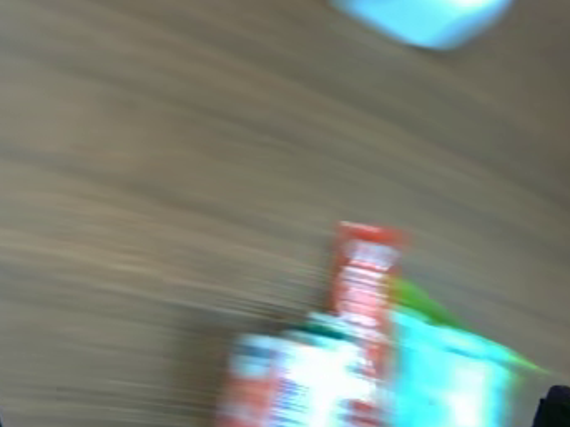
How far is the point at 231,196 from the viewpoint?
31.4 cm

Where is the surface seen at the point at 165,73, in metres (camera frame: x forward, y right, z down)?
(0.304, -0.067, -0.078)

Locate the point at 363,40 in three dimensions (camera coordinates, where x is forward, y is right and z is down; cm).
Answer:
(37.7, 5.4, -11.9)

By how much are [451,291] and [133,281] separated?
0.741 ft

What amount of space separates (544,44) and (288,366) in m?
0.374

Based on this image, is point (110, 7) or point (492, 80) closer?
point (110, 7)

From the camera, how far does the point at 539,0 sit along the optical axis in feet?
1.570

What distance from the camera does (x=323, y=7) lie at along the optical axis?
364 millimetres

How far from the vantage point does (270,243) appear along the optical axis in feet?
1.057

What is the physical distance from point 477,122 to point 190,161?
23.7 cm

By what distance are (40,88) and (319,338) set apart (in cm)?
19.6

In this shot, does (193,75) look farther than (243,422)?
Yes

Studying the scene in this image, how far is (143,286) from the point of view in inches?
11.15

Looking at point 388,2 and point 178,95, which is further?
point 388,2

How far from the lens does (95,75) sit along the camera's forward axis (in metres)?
0.285

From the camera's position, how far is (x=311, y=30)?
357 mm

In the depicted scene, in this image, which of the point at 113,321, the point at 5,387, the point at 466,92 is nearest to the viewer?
the point at 5,387

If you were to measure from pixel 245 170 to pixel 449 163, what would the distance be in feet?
0.548

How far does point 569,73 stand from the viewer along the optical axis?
1.600ft

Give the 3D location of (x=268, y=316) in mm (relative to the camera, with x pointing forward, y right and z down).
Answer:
(316, -10, 61)

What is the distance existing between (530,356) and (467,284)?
86 mm

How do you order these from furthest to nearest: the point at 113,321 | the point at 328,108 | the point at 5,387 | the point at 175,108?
the point at 328,108, the point at 175,108, the point at 113,321, the point at 5,387

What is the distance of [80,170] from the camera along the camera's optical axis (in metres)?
0.275
